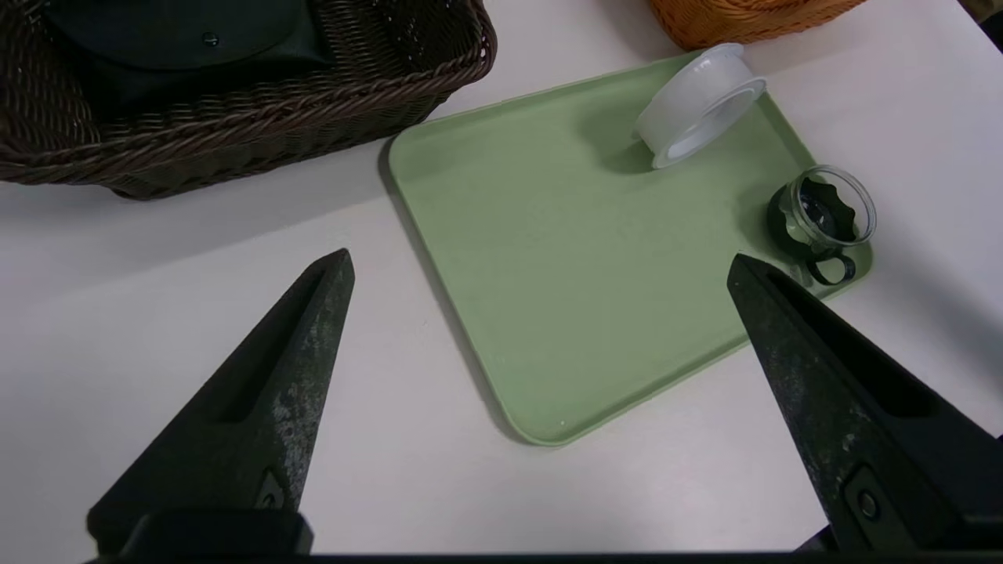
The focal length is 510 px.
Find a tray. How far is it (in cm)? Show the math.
Position in the image: (583, 244)
Opposite edges: (565, 86), (697, 369)
Size in pixels = sqrt((697 - 565)^2 + (369 - 86)^2) = 312 px
Real size ≈ 27.1 cm
Depth = focal length * real size / size in pixels = 510 * 27.1 / 312 = 44.3 cm
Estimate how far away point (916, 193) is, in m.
0.511
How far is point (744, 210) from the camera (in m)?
0.455
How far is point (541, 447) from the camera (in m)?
0.349
